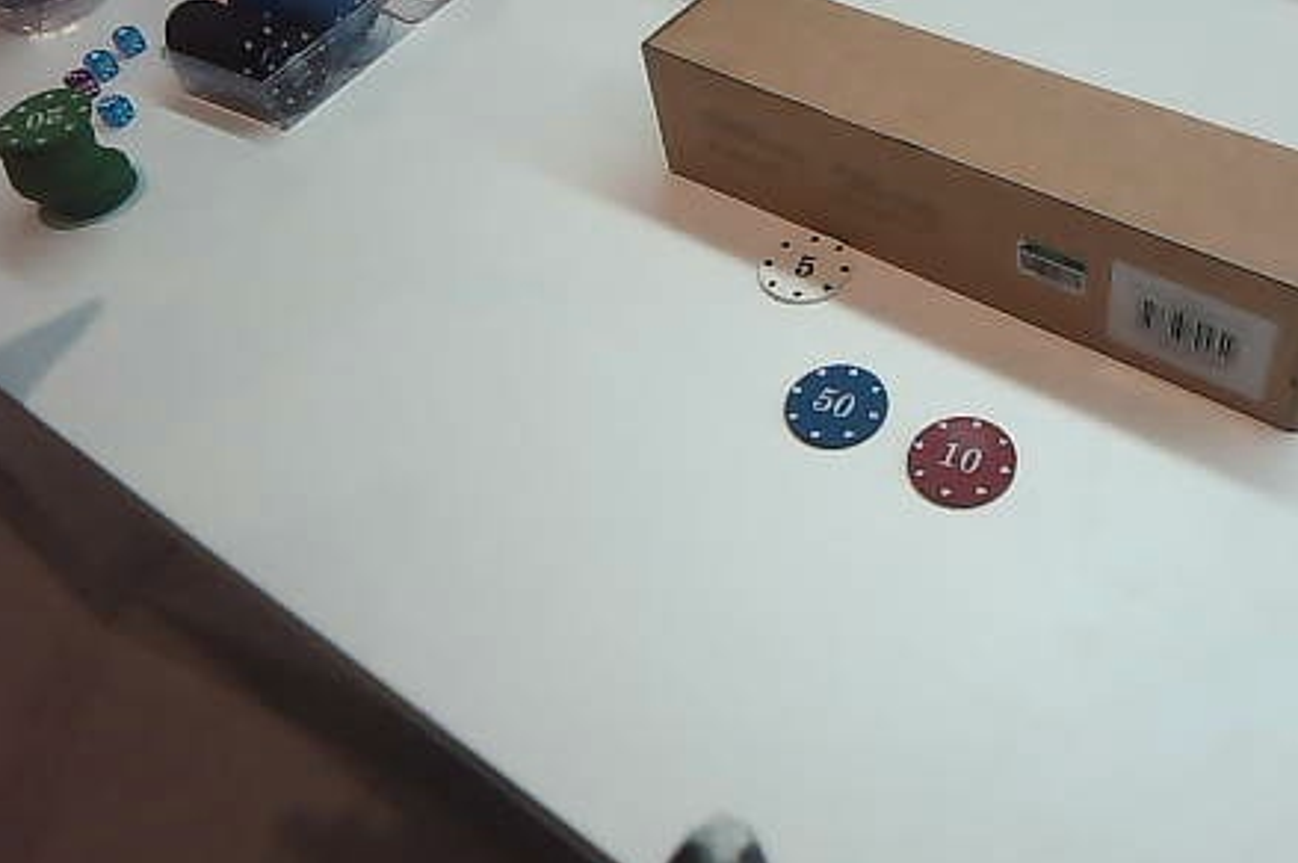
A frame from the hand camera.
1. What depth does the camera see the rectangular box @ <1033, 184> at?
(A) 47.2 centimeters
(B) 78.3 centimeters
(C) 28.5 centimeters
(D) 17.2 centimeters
(A) 47.2 centimeters
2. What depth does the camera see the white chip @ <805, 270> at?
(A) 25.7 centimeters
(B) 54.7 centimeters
(B) 54.7 centimeters
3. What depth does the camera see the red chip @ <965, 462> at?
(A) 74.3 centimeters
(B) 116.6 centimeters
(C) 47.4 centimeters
(C) 47.4 centimeters
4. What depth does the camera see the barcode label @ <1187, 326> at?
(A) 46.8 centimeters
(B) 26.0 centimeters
(A) 46.8 centimeters
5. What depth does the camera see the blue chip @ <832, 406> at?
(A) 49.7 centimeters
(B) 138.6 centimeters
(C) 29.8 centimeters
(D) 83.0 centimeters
(A) 49.7 centimeters
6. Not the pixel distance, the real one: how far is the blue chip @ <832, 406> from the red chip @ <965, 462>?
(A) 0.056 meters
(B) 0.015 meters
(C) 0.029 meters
(A) 0.056 meters
